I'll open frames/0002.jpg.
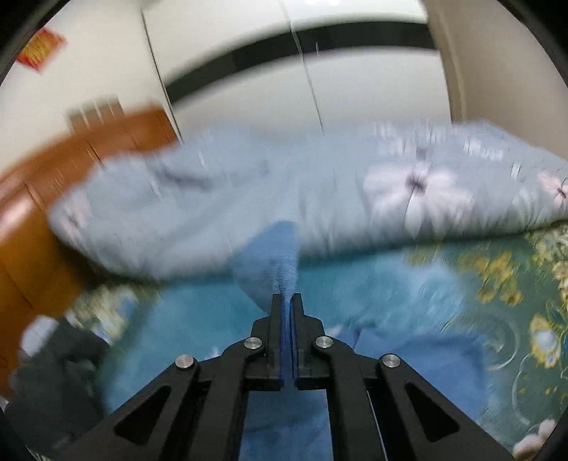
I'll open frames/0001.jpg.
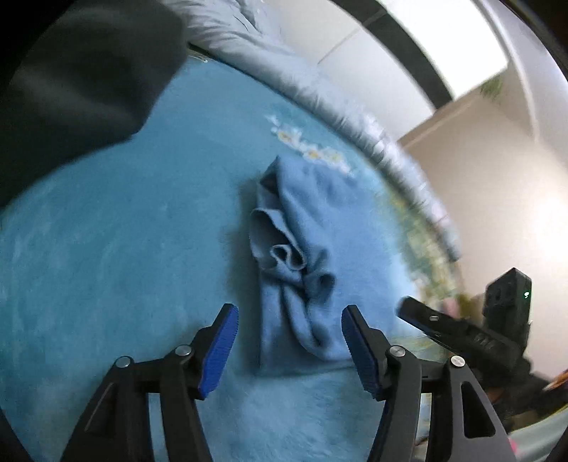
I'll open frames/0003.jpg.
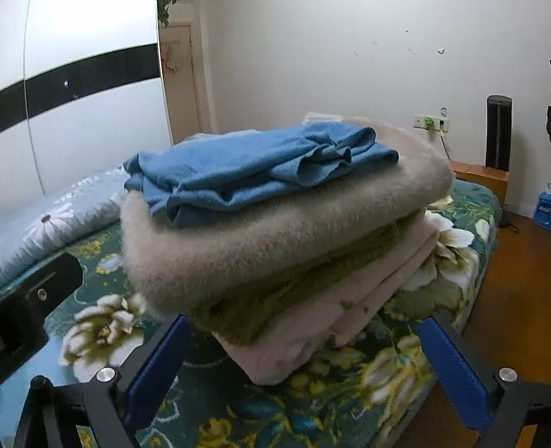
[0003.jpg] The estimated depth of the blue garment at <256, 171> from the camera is 8.0 inches.
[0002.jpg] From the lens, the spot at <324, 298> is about 12.2 inches away.
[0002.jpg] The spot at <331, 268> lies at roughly 13.9 inches from the camera.
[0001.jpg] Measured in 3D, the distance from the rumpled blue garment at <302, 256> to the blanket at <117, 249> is 5.7 inches.
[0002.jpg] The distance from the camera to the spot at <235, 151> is 37.2 inches.
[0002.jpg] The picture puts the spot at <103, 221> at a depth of 18.4 inches.
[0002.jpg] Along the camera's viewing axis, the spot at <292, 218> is 15.5 inches out.
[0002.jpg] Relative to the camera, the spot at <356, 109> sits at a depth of 48.2 inches.
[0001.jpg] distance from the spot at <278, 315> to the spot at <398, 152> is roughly 29.3 inches
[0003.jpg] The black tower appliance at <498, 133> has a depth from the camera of 38.4 inches.
